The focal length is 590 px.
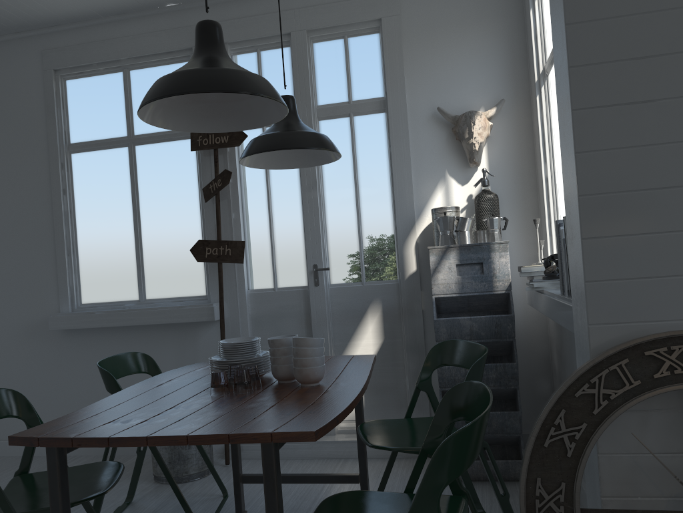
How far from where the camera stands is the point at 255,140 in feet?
11.7

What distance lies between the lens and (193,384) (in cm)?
281

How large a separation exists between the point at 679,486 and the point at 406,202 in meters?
2.86

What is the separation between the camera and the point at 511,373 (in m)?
3.69

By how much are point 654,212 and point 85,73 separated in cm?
473

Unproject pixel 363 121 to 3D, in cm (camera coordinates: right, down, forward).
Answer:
(17, -113, 462)

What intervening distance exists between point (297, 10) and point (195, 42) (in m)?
2.33

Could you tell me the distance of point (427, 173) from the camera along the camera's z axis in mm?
4467

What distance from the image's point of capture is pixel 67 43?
506 cm

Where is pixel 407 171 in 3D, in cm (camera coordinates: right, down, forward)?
(50, -73, 448)

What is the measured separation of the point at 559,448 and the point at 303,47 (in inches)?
145

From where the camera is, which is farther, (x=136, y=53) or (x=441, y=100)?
(x=136, y=53)

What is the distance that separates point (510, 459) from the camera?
392cm

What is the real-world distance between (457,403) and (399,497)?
398 millimetres

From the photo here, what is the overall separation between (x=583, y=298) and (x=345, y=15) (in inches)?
131

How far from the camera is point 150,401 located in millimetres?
2503

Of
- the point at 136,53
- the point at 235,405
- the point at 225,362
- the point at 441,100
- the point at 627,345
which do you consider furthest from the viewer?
the point at 136,53

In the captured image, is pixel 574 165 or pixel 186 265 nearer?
pixel 574 165

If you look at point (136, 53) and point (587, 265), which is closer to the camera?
point (587, 265)

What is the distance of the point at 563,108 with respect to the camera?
2.17 metres

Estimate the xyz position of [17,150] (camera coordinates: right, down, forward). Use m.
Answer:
(-2.83, -1.02, 5.17)

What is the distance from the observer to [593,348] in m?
2.03

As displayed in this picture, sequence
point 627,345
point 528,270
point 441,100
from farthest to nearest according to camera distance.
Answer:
point 441,100 > point 528,270 > point 627,345
